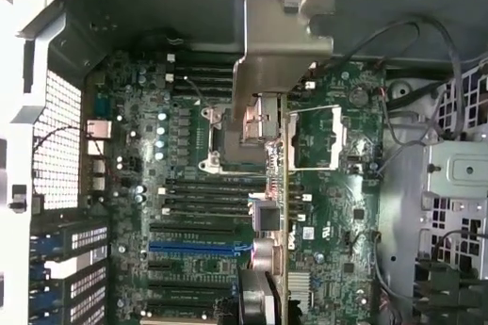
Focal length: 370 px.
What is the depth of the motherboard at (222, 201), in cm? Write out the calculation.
Real size: about 30.0 cm
Endpoints: (95, 200), (377, 204)
Apparent size = sqrt((377 - 95)^2 + (204 - 200)^2) = 282 px
Depth = focal length * real size / apparent size = 370 * 30.0 / 282 = 39.4 cm
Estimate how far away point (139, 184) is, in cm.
39.5
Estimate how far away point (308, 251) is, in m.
0.399
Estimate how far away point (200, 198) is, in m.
0.394
